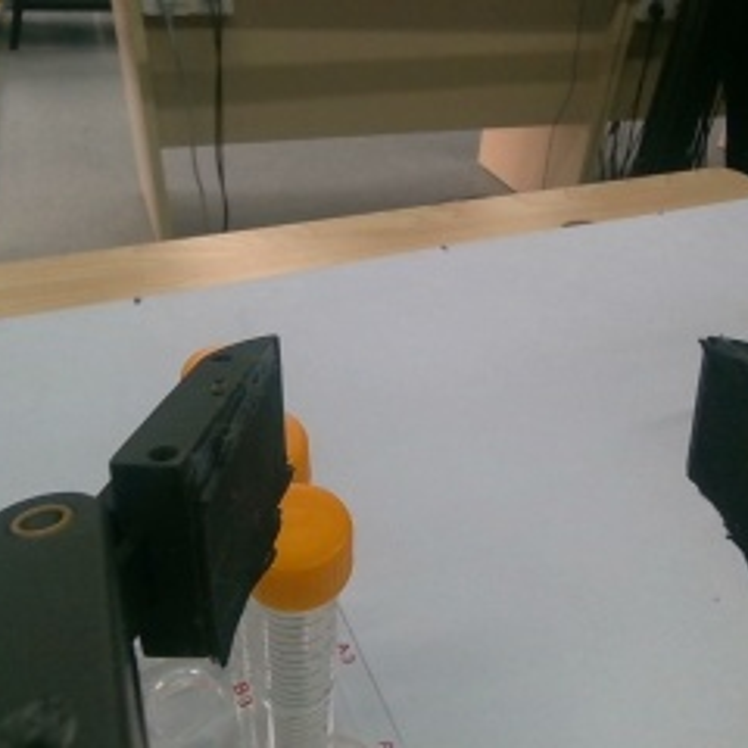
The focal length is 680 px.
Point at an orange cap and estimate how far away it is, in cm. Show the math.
Pixel: (303, 581)
Edges: (293, 608), (330, 492)
Size in pixels = sqrt((330 - 293)^2 + (608 - 492)^2) = 122 px
Real size ≈ 2.2 cm
Depth = focal length * real size / size in pixels = 680 * 2.2 / 122 = 12.3 cm
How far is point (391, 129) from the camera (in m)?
1.600
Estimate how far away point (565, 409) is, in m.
0.341
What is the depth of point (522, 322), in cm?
40.0
